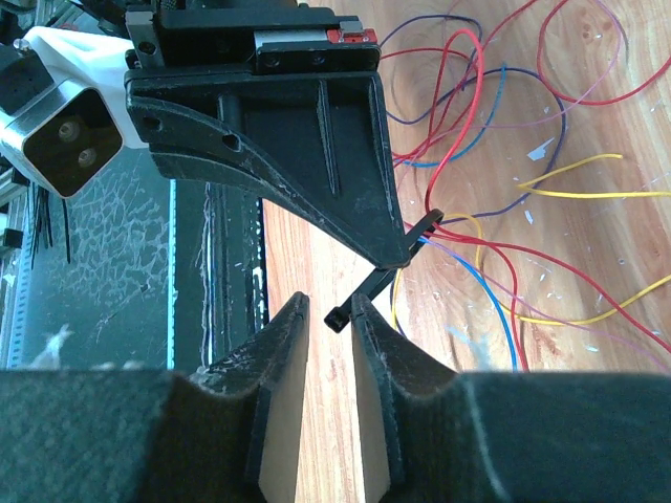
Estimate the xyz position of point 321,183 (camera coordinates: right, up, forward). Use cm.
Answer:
(-0.4, 2.6, 16.1)

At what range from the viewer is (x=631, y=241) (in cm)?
22.0

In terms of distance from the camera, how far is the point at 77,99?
0.16m

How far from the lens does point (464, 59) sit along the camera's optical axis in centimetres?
29.4

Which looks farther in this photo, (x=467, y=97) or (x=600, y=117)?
(x=467, y=97)

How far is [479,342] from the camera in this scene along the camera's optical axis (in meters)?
0.25

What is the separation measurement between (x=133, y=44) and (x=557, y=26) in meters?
0.26

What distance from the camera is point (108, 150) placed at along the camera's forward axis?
0.634ft

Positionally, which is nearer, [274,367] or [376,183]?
[274,367]

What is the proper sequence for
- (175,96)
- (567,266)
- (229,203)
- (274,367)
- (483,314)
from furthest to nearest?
(229,203) > (483,314) > (567,266) > (175,96) > (274,367)

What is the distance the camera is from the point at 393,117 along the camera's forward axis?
0.30 m

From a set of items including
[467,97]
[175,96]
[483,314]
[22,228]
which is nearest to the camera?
[175,96]

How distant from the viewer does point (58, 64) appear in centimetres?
16.6

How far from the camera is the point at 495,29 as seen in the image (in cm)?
28.5

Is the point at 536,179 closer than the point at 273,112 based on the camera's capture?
No

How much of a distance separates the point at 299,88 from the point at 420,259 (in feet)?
0.52

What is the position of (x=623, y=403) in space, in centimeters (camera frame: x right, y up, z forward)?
(2.3, -1.2, 3.2)

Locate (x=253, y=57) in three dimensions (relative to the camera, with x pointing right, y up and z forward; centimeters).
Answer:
(-3.2, 7.7, 16.2)

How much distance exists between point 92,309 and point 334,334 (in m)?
0.36

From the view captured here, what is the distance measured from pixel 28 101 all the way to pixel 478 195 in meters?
0.24

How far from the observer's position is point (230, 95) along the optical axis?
0.519 feet

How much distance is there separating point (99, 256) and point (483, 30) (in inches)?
19.44

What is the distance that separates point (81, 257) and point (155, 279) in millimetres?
174
